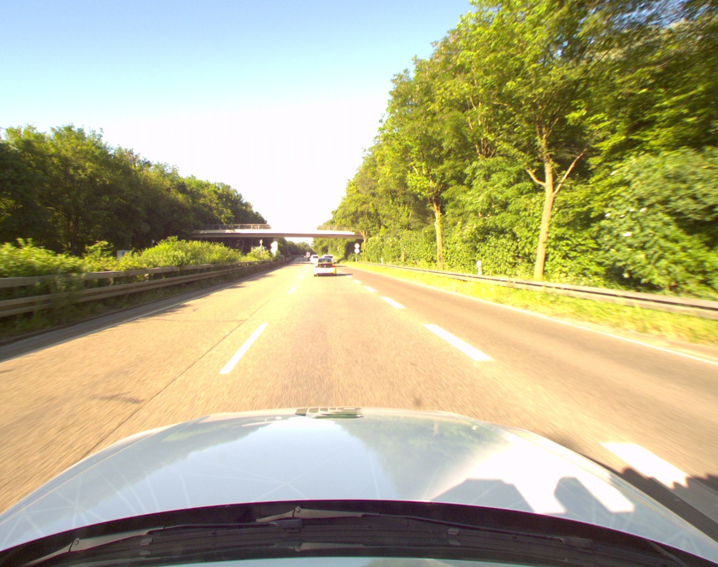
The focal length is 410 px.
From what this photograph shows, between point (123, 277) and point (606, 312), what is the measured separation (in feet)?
44.1

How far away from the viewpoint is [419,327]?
9.07 meters

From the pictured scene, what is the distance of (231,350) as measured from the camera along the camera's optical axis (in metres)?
6.67

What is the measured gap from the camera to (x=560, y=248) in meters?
16.5

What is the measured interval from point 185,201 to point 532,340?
64395mm

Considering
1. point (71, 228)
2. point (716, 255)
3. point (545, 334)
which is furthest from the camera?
point (71, 228)

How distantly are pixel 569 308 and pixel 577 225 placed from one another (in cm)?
629

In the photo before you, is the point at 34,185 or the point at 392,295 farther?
the point at 34,185

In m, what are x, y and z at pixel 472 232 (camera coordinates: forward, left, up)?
(22.10, -5.92, 2.73)

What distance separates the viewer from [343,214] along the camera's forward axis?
211ft

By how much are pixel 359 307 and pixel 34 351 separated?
8127mm

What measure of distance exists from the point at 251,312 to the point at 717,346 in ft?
32.2

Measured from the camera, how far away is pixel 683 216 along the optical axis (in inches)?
419

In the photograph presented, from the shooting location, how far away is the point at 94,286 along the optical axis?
37.6 feet

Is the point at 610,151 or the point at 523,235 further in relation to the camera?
the point at 523,235

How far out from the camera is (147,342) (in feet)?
24.0

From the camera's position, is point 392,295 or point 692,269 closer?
point 692,269

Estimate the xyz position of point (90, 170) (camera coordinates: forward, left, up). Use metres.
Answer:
(36.46, 26.25, 10.82)

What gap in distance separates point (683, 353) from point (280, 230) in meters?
70.1

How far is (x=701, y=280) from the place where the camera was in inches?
465

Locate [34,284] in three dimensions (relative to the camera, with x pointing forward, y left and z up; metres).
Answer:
(8.28, 7.14, -0.02)

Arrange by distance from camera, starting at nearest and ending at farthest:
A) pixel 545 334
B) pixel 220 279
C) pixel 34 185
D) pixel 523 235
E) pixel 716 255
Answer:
pixel 545 334 < pixel 716 255 < pixel 523 235 < pixel 220 279 < pixel 34 185

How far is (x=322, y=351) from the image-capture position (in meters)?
6.84
